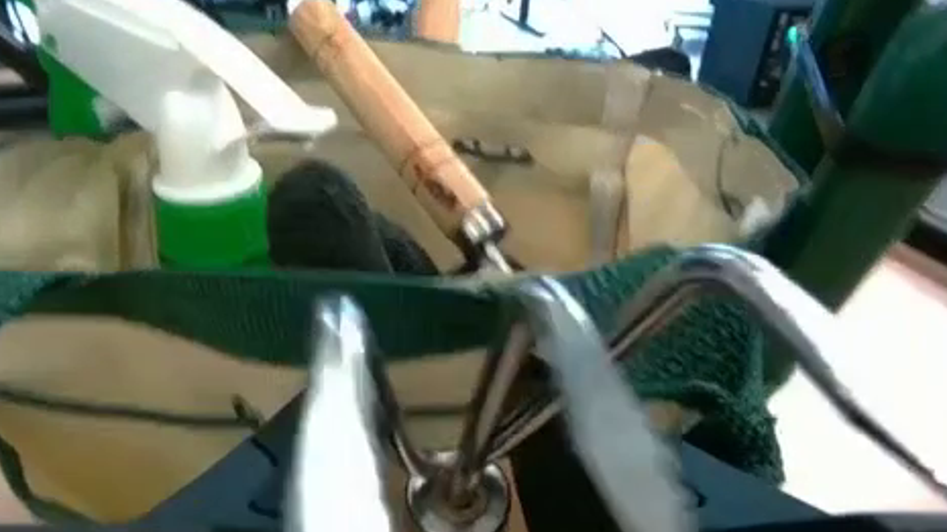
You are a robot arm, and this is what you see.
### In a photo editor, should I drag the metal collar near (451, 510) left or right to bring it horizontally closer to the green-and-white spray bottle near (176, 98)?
Left.

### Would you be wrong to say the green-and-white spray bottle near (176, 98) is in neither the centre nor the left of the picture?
Yes.

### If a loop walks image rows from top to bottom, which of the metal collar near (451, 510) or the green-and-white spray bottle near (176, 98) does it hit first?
The green-and-white spray bottle.

